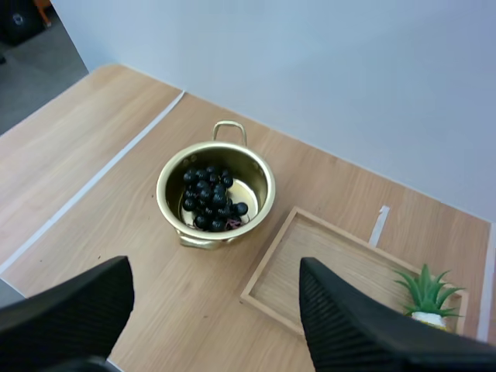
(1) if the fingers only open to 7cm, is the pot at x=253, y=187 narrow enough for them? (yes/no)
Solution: No
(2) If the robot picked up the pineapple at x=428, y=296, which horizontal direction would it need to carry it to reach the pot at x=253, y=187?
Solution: Left
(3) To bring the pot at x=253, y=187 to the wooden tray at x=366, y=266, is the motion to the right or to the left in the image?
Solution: Right
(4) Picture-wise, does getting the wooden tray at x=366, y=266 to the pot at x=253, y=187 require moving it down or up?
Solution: Up
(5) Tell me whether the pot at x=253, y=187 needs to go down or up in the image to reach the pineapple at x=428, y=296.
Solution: Down
